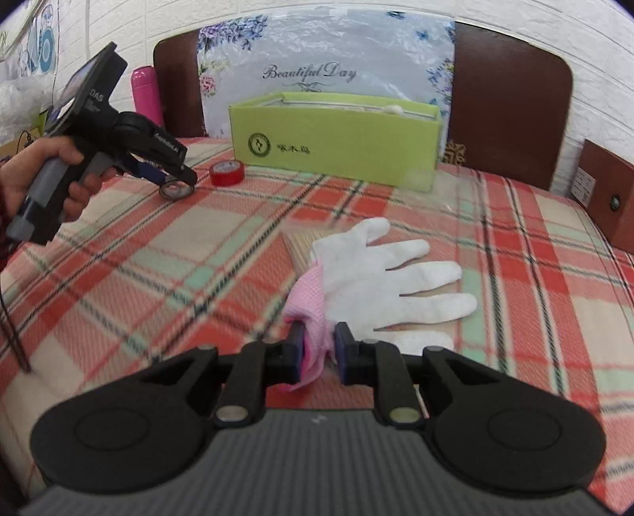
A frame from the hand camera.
Q1. is pixel (268, 88) closer than 960 millimetres to the camera
Return a boolean.
A1. true

Q2. is pixel (308, 312) closer than 280 millimetres to the camera
Return a boolean.
A2. true

Q3. is pixel (553, 284) closer than 100 millimetres to the camera
Return a boolean.
A3. false

Q4. is pixel (294, 67) closer than 680 millimetres to the camera
Return a boolean.
A4. true

Q5. is the white glove located at (396, 278) closer than 400 millimetres to the camera
Return a boolean.
A5. true

